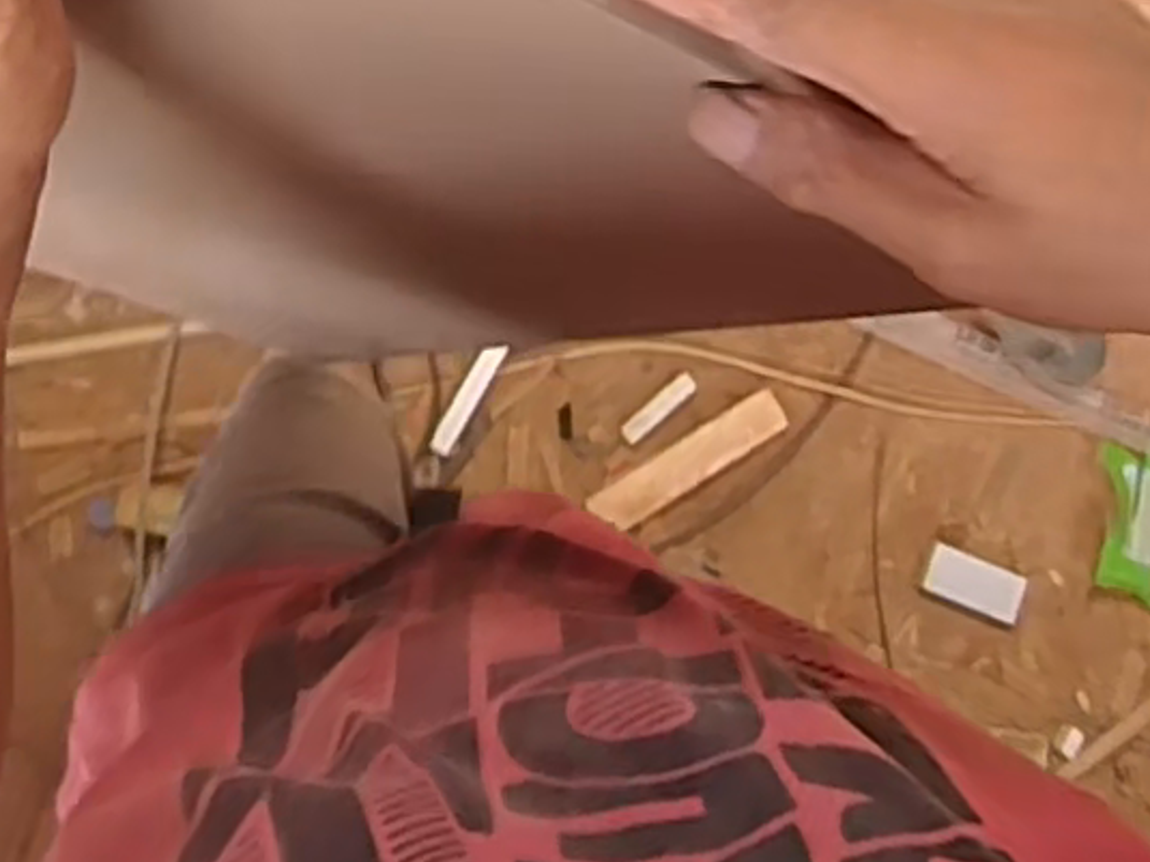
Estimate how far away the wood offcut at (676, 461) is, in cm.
137.0
